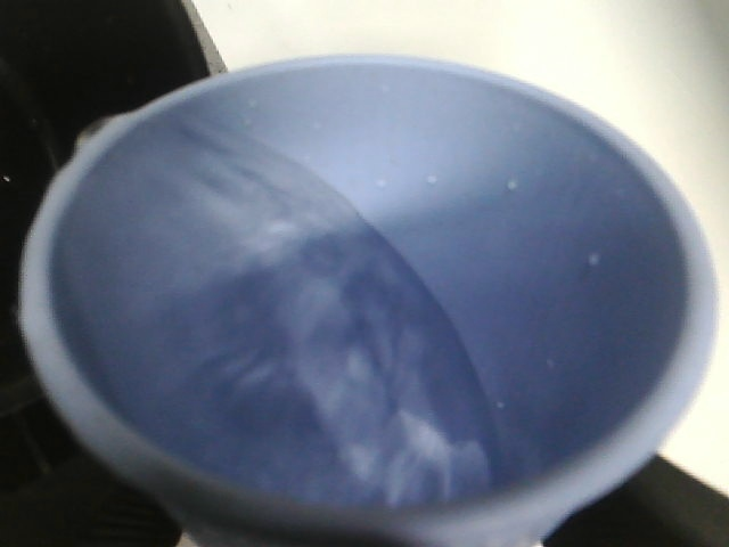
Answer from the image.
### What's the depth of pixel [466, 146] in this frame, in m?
0.108m

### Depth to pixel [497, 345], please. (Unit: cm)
11.9cm

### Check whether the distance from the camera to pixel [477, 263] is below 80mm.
no

